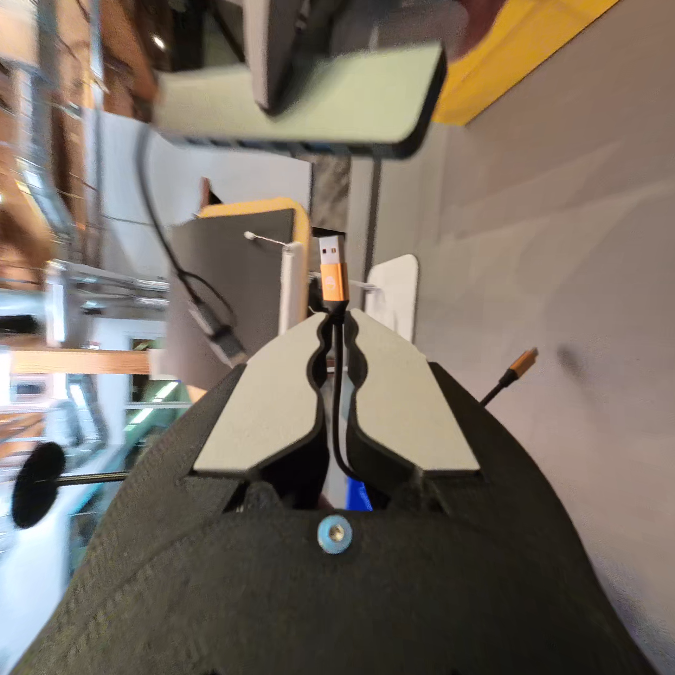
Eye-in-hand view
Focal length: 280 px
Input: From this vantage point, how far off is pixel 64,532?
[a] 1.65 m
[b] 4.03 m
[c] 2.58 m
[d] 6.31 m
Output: c
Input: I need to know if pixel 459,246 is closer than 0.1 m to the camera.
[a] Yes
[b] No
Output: b
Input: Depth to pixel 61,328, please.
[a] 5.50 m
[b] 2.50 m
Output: b
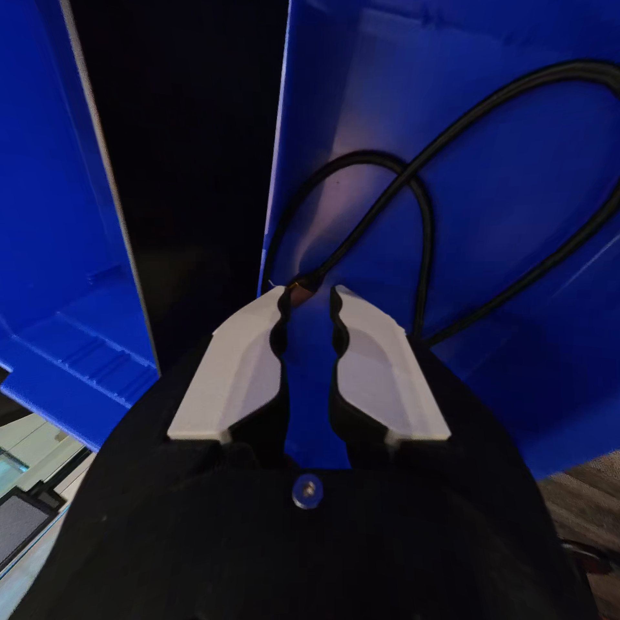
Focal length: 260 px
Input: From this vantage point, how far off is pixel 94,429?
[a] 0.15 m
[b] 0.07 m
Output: a
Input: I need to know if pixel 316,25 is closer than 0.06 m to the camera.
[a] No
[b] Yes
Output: a
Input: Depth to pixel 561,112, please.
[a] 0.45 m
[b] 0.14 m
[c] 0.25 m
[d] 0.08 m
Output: d
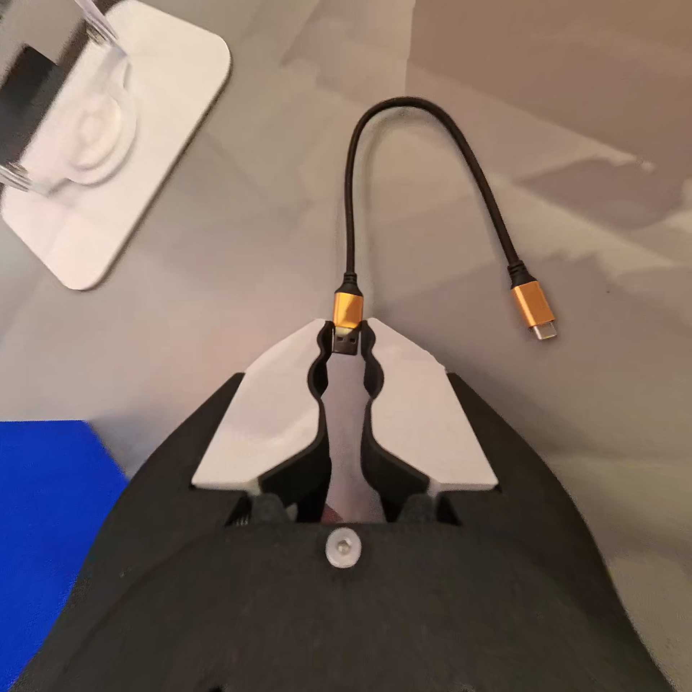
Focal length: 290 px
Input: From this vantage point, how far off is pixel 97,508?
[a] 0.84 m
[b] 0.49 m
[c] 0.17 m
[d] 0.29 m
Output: c
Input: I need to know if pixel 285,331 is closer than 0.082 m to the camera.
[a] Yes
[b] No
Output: b
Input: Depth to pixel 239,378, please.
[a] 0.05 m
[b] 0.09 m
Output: b
